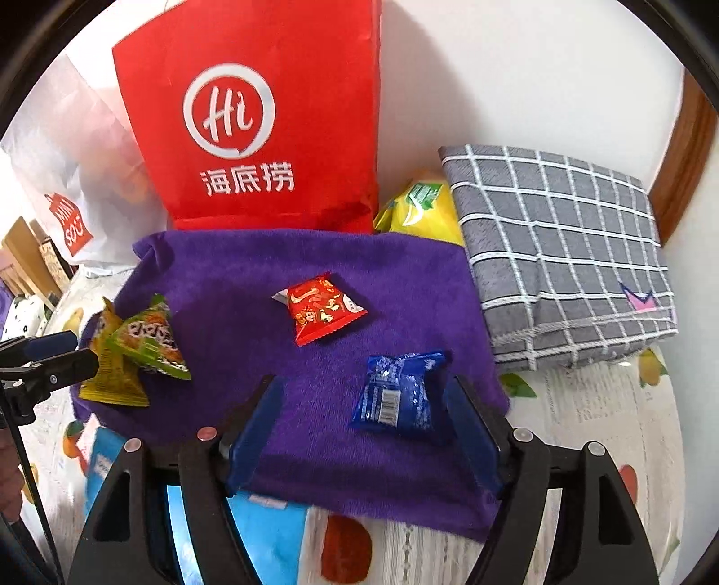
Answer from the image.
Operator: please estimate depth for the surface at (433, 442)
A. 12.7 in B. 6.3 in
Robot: B
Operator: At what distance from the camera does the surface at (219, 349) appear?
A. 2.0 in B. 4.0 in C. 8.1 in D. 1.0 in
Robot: C
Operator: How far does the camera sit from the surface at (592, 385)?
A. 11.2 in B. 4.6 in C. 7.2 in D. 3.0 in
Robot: C
